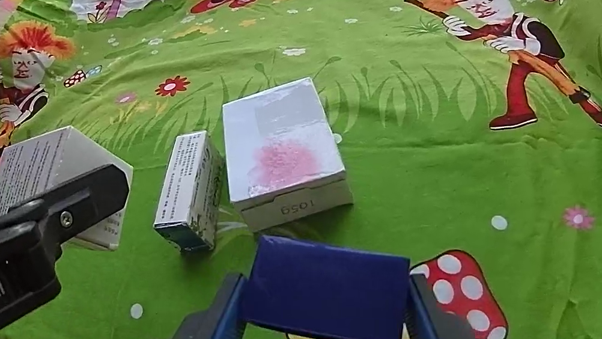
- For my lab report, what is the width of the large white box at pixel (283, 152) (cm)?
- I'd say 6.6 cm.
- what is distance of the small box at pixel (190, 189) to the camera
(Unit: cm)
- Looks like 20.9 cm.
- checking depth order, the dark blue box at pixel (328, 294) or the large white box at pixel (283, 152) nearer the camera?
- The nearer one is the dark blue box.
